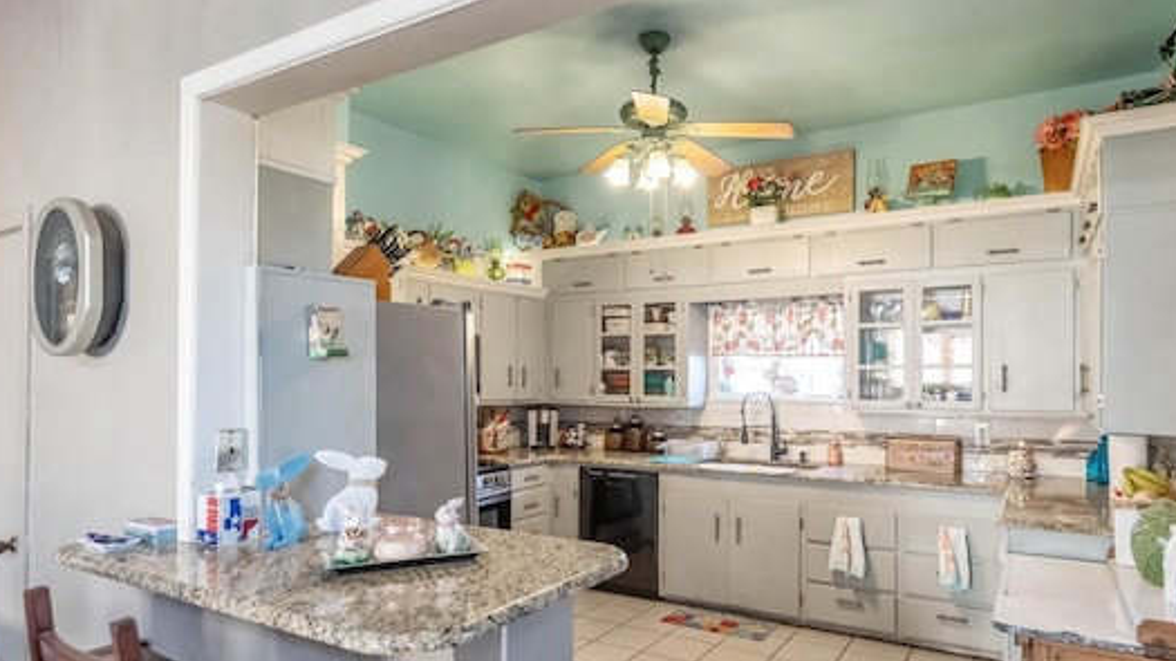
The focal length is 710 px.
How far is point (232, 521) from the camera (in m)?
1.814
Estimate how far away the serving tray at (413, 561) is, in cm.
157.6
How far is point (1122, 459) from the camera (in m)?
2.969
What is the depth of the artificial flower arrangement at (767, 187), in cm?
467.6
